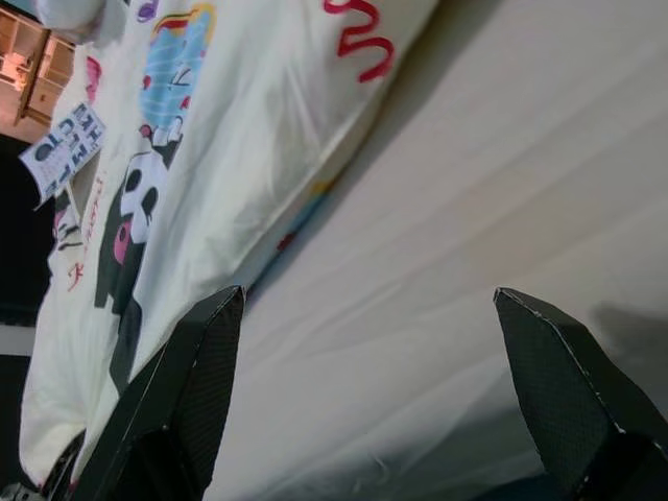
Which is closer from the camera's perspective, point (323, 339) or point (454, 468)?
point (454, 468)

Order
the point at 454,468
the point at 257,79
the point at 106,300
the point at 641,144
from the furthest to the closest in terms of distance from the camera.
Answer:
the point at 106,300 > the point at 257,79 > the point at 454,468 > the point at 641,144

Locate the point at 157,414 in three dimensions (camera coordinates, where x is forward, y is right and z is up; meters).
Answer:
(0.066, -0.027, -0.026)

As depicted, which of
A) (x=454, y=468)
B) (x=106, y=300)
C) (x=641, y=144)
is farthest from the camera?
(x=106, y=300)

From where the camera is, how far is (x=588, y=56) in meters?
0.130

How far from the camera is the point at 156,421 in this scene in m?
0.065

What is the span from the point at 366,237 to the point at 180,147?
0.500ft

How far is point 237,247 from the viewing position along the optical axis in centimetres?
21.9

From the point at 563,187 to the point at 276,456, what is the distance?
18.1 cm

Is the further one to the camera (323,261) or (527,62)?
(323,261)

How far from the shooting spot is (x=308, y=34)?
0.168 metres

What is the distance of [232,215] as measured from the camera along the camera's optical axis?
8.46 inches

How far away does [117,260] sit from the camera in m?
0.361

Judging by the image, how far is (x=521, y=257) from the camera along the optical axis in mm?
136

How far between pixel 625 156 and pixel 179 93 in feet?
0.928

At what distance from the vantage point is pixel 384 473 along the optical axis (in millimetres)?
170

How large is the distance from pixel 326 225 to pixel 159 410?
0.486 ft

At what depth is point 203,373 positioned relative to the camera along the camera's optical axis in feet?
0.253

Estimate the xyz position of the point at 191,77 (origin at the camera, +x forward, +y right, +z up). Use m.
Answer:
(0.290, -0.098, 0.115)

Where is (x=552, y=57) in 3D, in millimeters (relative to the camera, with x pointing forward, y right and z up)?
(138, 71, 61)

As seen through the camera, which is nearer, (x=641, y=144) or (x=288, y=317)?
(x=641, y=144)

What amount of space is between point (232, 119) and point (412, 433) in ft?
0.557
